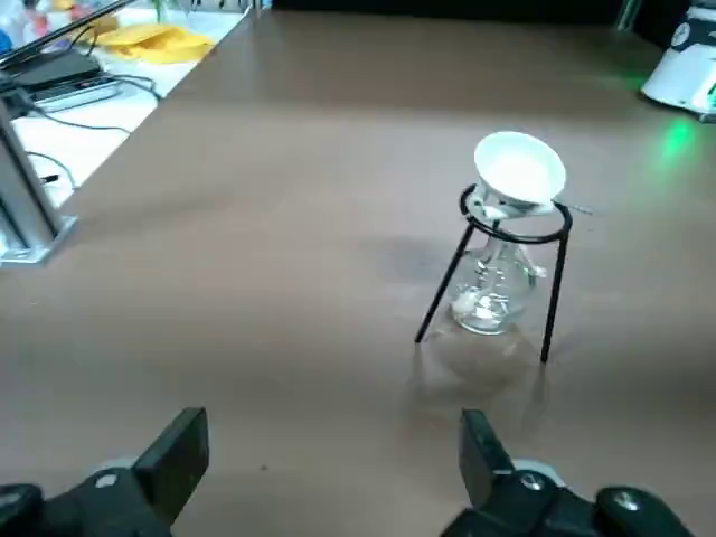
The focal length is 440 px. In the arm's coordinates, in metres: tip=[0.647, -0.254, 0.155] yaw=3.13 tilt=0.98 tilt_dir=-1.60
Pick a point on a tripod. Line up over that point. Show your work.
Tripod: pixel (556, 286)
Where the gripper would land: below the picture
Error right in the picture: about 0.163 m
Error up in the picture: about 0.170 m
Picture right, in the arm's axes = (cos(yaw), sin(yaw)) = (cos(3.13), sin(3.13)) = (-1.000, 0.012)
Picture up, in the arm's axes = (-sin(yaw), cos(yaw)) = (-0.012, -1.000)
Move = error right * picture right + error up * picture up = 0.163 * (-1.000, 0.012) + 0.170 * (-0.012, -1.000) = (-0.165, -0.168) m
New position = tip + move = (0.647, -0.254) + (-0.165, -0.168) = (0.482, -0.422) m
Length of the move = sqrt((-0.165)^2 + (-0.168)^2) = 0.235 m
Lined up to begin with (within 0.02 m)? 0.235 >= 0.02, so no
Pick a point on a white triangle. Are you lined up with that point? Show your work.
White triangle: pixel (543, 208)
Where the gripper would land: below the picture
Error right in the picture: about 0.132 m
Error up in the picture: about 0.172 m
Picture right, in the arm's axes = (cos(yaw), sin(yaw)) = (cos(3.13), sin(3.13)) = (-1.000, 0.012)
Picture up, in the arm's axes = (-sin(yaw), cos(yaw)) = (-0.012, -1.000)
Move = error right * picture right + error up * picture up = 0.132 * (-1.000, 0.012) + 0.172 * (-0.012, -1.000) = (-0.134, -0.170) m
New position = tip + move = (0.647, -0.254) + (-0.134, -0.170) = (0.513, -0.424) m
Length of the move = sqrt((-0.134)^2 + (-0.170)^2) = 0.216 m
Lined up (within 0.02 m)? 0.216 >= 0.02, so no
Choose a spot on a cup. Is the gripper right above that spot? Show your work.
Cup: pixel (520, 167)
Where the gripper would land: below the picture
Error right in the picture: about 0.119 m
Error up in the picture: about 0.197 m
Picture right, in the arm's axes = (cos(yaw), sin(yaw)) = (cos(3.13), sin(3.13)) = (-1.000, 0.012)
Picture up, in the arm's axes = (-sin(yaw), cos(yaw)) = (-0.012, -1.000)
Move = error right * picture right + error up * picture up = 0.119 * (-1.000, 0.012) + 0.197 * (-0.012, -1.000) = (-0.121, -0.196) m
New position = tip + move = (0.647, -0.254) + (-0.121, -0.196) = (0.526, -0.450) m
Length of the move = sqrt((-0.121)^2 + (-0.196)^2) = 0.230 m
Lined up (within 0.02 m)? 0.230 >= 0.02, so no
